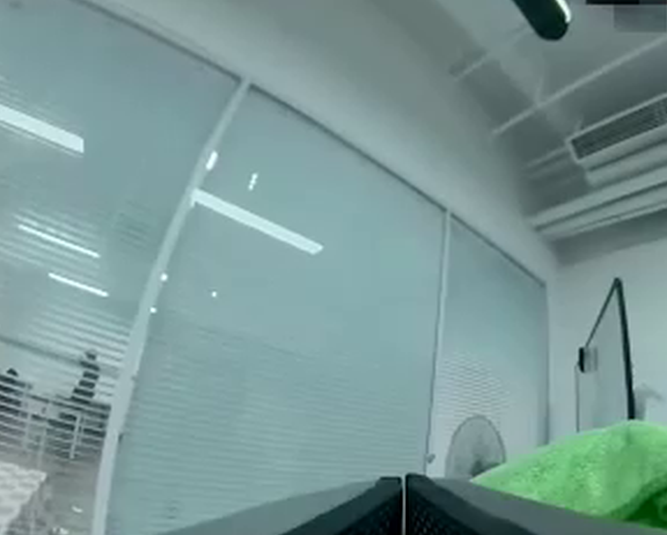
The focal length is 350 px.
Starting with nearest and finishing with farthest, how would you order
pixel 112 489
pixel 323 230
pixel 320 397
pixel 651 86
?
pixel 112 489 → pixel 320 397 → pixel 323 230 → pixel 651 86

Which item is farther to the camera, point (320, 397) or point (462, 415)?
point (462, 415)

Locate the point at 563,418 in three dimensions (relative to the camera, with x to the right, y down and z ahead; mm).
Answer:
(1391, 911, 1718)

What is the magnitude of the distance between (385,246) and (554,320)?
1498 mm

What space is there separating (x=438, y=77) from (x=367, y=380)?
1852 mm

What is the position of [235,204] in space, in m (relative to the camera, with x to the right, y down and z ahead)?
(-0.317, -0.202, 1.126)

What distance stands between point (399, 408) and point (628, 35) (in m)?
2.364

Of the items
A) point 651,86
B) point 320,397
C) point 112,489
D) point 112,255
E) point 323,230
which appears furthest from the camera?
point 651,86

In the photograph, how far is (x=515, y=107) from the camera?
6.816 ft

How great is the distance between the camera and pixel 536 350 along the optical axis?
1.845 m

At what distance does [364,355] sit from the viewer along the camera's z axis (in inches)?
47.86

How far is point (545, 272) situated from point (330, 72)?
1816mm

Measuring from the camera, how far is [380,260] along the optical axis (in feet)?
4.513

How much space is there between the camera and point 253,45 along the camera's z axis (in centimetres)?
131.6

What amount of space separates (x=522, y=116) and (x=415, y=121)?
2.695 ft

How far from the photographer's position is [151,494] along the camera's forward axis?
76.5 cm

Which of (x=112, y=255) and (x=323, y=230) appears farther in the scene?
(x=323, y=230)

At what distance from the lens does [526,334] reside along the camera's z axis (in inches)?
72.06

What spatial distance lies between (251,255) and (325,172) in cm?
46.7

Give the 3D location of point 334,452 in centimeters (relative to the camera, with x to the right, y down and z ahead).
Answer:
(-0.9, 60.4, 105.0)

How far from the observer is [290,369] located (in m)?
1.064

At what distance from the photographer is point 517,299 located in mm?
1859
